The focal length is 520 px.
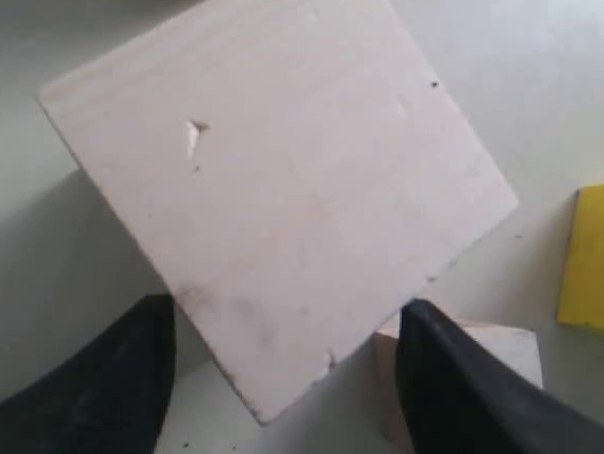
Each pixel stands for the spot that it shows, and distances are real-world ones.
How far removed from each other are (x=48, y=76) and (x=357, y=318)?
136 millimetres

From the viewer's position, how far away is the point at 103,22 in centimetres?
18.2

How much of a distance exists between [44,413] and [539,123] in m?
0.228

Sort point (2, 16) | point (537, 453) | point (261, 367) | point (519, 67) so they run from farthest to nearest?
point (519, 67) → point (2, 16) → point (261, 367) → point (537, 453)

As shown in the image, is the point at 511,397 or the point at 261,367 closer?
the point at 511,397

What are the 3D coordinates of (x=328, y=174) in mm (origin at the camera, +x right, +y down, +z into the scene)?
(6, -12, 116)

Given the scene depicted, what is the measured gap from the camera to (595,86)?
24.7 cm

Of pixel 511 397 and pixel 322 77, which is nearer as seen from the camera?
pixel 511 397

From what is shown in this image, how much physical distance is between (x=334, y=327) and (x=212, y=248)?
0.103 feet

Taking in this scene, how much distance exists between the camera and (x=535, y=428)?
0.237 ft

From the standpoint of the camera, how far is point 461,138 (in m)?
0.128

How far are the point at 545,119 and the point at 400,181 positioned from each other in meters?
0.149

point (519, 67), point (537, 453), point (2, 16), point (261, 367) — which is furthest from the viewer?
point (519, 67)

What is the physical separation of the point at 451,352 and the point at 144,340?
0.182 ft

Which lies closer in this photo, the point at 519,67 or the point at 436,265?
the point at 436,265

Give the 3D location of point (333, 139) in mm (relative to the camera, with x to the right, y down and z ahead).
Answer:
(7, -20, 117)

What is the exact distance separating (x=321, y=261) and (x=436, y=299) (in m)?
0.112

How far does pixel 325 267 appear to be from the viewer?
0.373 feet

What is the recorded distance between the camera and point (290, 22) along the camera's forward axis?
0.117 meters

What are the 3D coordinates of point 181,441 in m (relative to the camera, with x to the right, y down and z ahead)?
(-0.040, 0.071, 0.178)

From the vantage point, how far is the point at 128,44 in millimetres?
106

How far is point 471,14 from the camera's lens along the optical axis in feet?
0.755

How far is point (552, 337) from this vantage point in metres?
0.226
